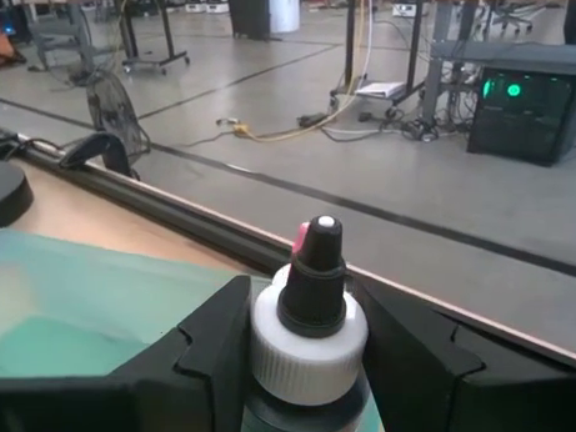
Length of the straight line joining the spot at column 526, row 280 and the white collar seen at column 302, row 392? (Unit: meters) 1.65
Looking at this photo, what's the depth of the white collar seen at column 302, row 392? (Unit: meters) 0.09
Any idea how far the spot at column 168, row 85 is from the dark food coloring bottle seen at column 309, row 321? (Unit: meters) 4.33
